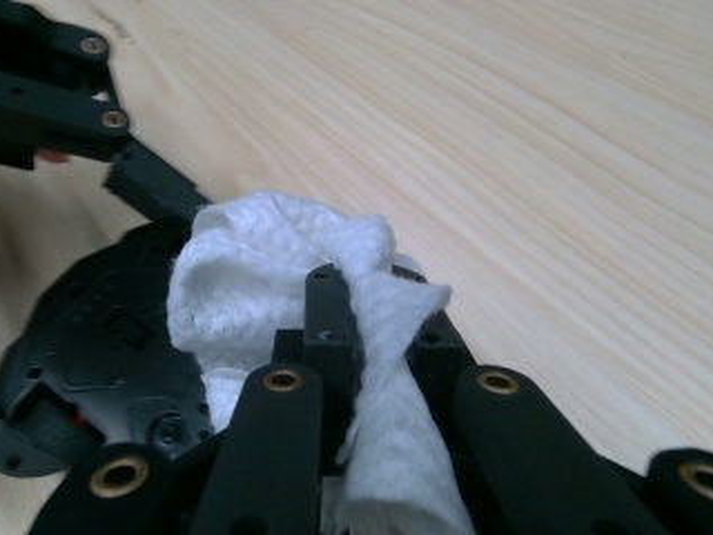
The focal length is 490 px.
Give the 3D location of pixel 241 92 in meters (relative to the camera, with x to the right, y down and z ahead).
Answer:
(-0.054, -0.082, 0.224)

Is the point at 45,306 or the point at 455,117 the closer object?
the point at 45,306

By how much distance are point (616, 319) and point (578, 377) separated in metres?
0.024

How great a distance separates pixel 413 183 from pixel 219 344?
12.2cm

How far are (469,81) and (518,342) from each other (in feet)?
0.415

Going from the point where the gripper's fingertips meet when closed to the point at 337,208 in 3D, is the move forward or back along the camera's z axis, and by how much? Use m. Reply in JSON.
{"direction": "forward", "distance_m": 0.071}

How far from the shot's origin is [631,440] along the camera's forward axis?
0.452 ft

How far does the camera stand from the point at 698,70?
221 millimetres

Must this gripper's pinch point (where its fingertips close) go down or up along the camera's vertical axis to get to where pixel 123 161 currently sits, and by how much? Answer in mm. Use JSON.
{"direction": "up", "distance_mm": 37}

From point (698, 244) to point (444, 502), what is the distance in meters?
0.158

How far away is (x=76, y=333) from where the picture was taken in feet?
0.393

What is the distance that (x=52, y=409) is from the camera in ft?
0.360

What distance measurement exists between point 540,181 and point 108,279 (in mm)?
154

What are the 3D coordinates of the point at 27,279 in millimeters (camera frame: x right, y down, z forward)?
(-122, 5, 169)

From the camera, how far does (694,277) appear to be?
16.5 centimetres

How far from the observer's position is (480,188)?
0.616 feet

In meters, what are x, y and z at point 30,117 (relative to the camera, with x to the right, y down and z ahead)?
(-0.084, -0.039, 0.117)

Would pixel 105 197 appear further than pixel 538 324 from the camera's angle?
Yes

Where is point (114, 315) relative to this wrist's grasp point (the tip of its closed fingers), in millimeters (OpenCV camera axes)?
(-63, 6, 10)

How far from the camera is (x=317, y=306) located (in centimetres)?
8.1

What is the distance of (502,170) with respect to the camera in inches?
7.58

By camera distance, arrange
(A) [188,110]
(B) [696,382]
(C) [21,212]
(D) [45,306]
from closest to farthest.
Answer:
(D) [45,306] < (B) [696,382] < (C) [21,212] < (A) [188,110]

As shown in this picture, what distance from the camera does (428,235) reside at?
17.6 centimetres

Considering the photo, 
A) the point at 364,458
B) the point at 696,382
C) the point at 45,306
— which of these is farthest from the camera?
the point at 696,382

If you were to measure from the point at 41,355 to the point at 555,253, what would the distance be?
160 mm

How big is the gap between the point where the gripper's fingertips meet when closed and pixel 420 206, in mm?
80

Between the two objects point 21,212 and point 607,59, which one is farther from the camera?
point 607,59
